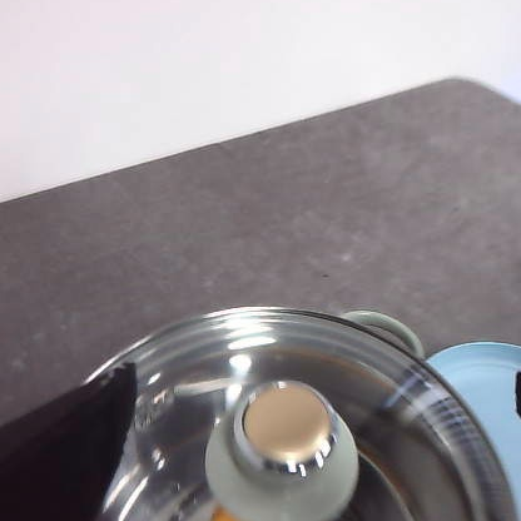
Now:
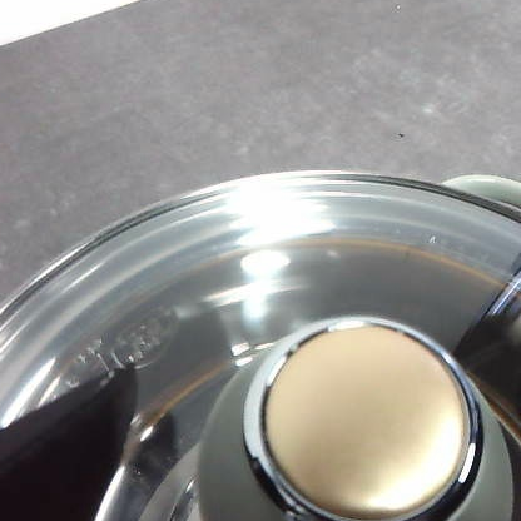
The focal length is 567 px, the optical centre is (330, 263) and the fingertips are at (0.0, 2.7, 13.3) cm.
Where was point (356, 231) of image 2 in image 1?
[291, 344]
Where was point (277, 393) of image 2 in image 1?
[249, 413]
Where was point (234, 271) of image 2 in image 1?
[216, 368]
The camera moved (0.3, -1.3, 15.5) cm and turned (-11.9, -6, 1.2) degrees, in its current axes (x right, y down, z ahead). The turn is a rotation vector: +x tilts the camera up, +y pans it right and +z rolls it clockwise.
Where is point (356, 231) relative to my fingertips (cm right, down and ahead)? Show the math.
Same point in image 1: (291, 344)
Lens distortion: small
Without the rotation = (291, 344) rotated by (11.9, 6, -1.2) degrees = (351, 226)
Parallax in x = 351 - 356 = -5 px, too small to triangulate
Depth ≈ 22.2 cm
Right of the camera = (x - centre x) * depth / focal length = (356 - 330) * 22.2 / 567 = 1.0 cm
Down from the camera = (y - centre y) * depth / focal length = (231 - 263) * 22.2 / 567 = -1.3 cm
Offset = (right, down, depth) - fingertips = (1.0, -1.3, 22.2) - (0.0, 2.7, 13.3) = (1.0, -4.0, 8.9) cm
If I closed now, would that point be between the fingertips? no
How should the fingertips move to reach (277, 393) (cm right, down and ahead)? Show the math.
Same point in image 1: (249, 413)
Lens distortion: small
Without the rotation = (249, 413) rotated by (11.9, 6, -1.2) degrees = (313, 292)
Parallax in y = 292 - 393 = -101 px
Pixels from centre = 292 - 263 = 29 px
Depth = (focal length * move down - pixels from centre * move ahead) / parallax = (567 * (-1.3) - 29 * 15.5) / (-101) = (-737.1 - 449.5) / (-101) = -1186.6 / (-101) = 11.7 cm
Right of the camera = (x - centre x) * depth / focal length = (277 - 330) * 11.7 / 567 = -1.1 cm
Down from the camera = (y - centre y) * depth / focal length = (393 - 263) * 11.7 / 567 = 2.7 cm
Offset = (right, down, depth) - fingertips = (-1.1, 2.7, 11.7) - (0.0, 2.7, 13.3) = (-1.1, 0.0, -1.6) cm
If I closed now, would that point be between the fingertips? yes
